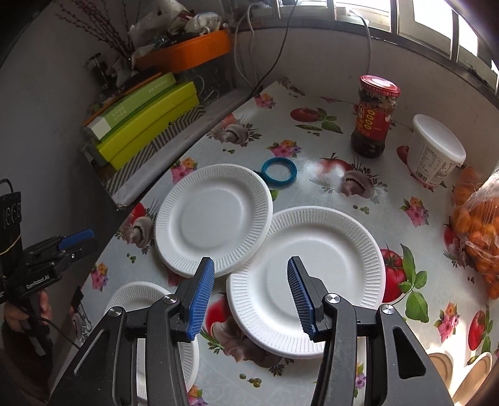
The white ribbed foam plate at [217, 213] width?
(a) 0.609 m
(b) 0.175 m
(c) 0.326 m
(b) 0.175 m
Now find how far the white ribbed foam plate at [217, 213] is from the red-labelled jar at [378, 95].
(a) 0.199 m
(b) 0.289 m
(b) 0.289 m
